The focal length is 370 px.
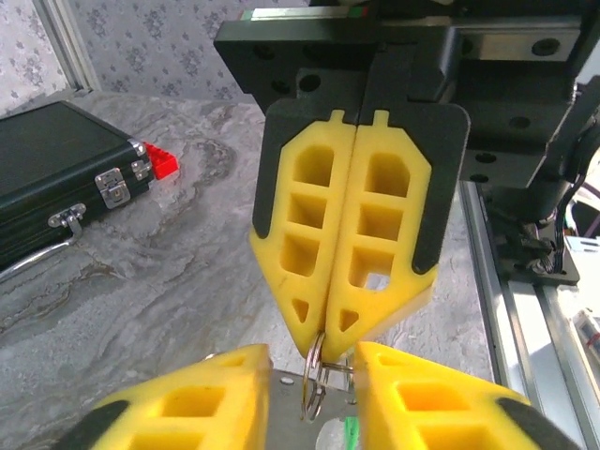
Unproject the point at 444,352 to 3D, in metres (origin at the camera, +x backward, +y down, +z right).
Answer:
(-0.286, 0.099, 0.110)

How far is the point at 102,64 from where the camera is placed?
0.741 m

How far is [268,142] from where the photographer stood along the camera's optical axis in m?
0.101

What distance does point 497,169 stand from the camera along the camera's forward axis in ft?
0.419

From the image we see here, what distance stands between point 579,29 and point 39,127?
1.681 feet

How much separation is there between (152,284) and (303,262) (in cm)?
27.5

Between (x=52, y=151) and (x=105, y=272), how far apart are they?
0.150m

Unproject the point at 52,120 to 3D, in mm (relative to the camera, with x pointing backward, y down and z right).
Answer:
(-442, -128, -306)

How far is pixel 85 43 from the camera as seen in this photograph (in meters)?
0.719

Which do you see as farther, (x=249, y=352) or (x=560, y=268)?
(x=560, y=268)

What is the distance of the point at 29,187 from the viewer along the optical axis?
0.337m

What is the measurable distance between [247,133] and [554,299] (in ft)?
1.422

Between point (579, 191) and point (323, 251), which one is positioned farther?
point (579, 191)

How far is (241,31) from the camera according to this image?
0.354ft

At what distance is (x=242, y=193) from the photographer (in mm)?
441

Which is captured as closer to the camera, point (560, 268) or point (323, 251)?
point (323, 251)

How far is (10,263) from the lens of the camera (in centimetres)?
34.3
